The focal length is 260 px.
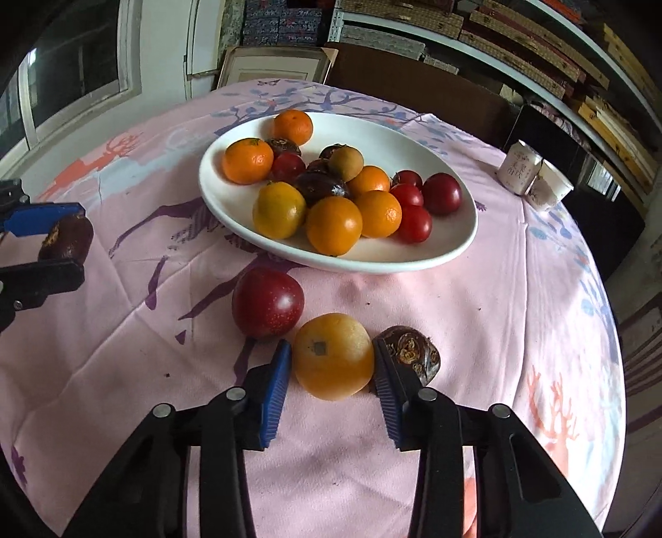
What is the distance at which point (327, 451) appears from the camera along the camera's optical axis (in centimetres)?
10.8

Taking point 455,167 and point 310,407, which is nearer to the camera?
point 310,407

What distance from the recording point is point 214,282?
0.512 feet

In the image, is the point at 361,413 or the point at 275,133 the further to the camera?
the point at 275,133

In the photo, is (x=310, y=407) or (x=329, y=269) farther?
(x=329, y=269)

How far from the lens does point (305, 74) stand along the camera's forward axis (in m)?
0.91

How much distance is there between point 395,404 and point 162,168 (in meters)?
0.31

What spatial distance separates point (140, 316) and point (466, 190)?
0.981ft

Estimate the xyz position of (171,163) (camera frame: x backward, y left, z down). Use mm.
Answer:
(-230, 188, -138)

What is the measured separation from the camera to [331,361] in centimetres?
10.8

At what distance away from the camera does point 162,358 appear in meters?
0.12

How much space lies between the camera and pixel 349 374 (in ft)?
0.35

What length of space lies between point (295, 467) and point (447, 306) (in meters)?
0.15

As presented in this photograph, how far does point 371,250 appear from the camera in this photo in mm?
185

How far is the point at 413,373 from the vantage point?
0.09 metres

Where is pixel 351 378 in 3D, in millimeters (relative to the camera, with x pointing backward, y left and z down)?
(-108, -8, 43)

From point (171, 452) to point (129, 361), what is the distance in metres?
0.10
